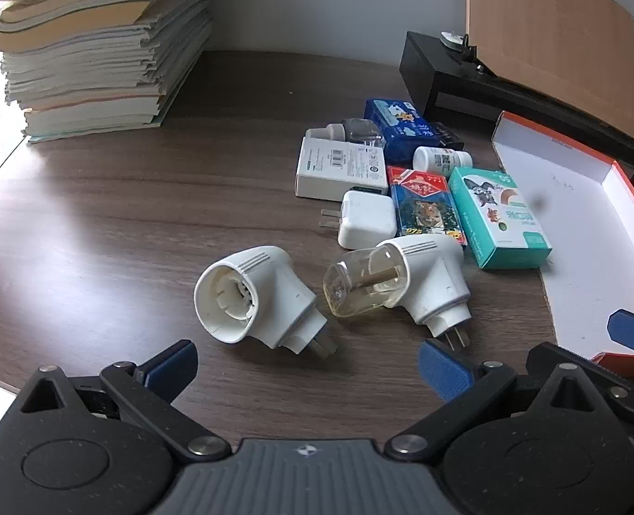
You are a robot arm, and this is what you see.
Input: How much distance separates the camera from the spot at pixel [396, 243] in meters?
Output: 0.200
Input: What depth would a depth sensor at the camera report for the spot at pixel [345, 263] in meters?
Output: 0.205
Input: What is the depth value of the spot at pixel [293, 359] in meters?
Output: 0.204
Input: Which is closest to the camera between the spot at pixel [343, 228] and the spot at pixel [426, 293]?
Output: spot at pixel [426, 293]
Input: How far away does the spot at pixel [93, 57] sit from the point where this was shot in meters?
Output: 0.252
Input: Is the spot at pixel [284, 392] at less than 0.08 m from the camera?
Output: No
